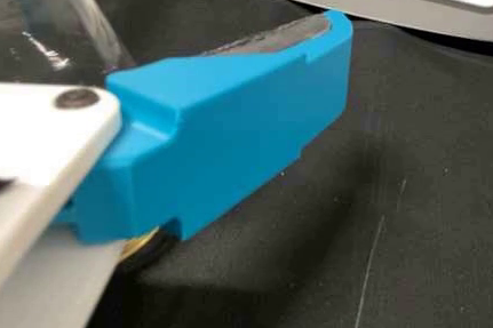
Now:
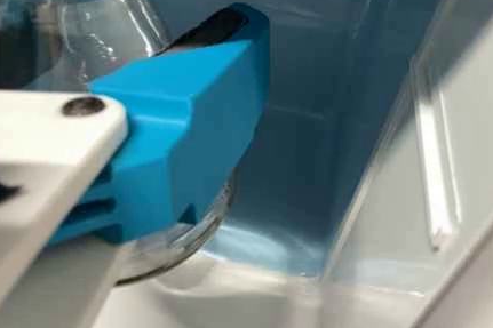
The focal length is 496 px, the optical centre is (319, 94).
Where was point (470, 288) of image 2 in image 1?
out of view
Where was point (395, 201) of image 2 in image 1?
out of view
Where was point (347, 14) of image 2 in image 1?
out of view
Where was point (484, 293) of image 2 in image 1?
out of view
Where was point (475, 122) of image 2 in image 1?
out of view
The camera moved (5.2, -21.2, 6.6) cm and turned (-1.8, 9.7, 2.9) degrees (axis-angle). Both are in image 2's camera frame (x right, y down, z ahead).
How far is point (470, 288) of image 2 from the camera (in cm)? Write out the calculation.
Match in image 1: out of view, so can't triangulate
Depth by eye: about 11.7 cm
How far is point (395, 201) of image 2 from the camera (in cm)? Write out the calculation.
Match in image 1: out of view, so can't triangulate
Depth by eye: about 17.1 cm
